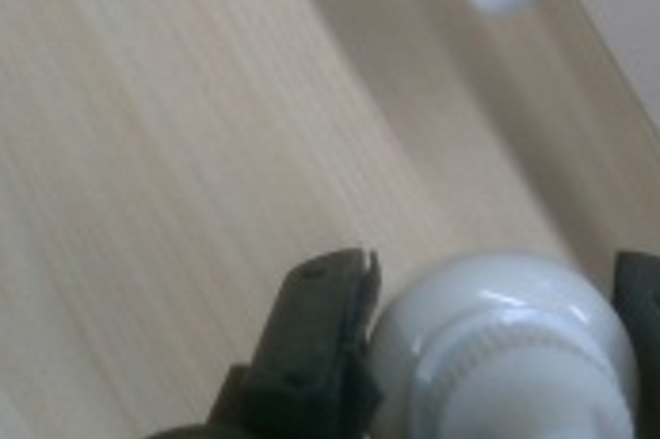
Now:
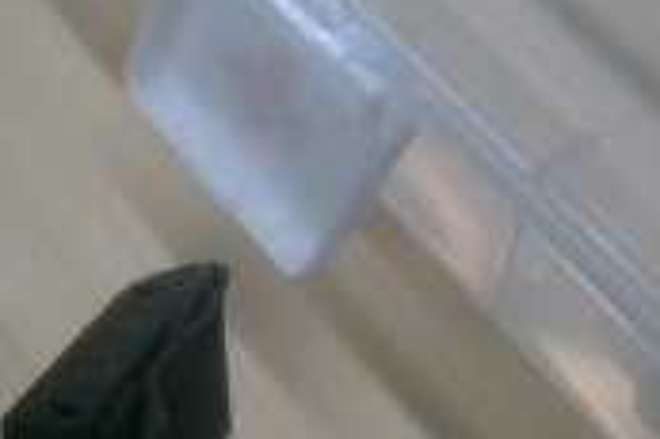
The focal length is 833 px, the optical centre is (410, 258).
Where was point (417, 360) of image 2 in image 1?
[552, 137]
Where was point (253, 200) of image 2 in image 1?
out of view
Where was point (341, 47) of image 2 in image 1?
out of view
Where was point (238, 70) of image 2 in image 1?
out of view
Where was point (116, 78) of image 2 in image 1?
out of view
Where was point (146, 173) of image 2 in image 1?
out of view
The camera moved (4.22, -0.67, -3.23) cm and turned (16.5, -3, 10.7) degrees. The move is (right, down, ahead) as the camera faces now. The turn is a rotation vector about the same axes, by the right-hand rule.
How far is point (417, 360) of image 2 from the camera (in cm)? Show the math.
Match in image 1: (552, 137)
Lens distortion: small
Without the rotation = (552, 137) rotated by (-16.5, 3, -10.7) degrees = (594, 349)
Disparity in x = 594 - 417 = 177 px
Pixels from centre = 594 - 410 = 184 px
Depth = (focal length * move right - pixels from centre * move ahead) / disparity = (833 * 4.22 - 184 * (-3.23)) / 177 = (3515.26 - (-594.32)) / 177 = 4109.58 / 177 = 23.2 cm
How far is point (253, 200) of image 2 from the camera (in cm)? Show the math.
Match in image 1: out of view, so can't triangulate
Depth ≈ 18.7 cm
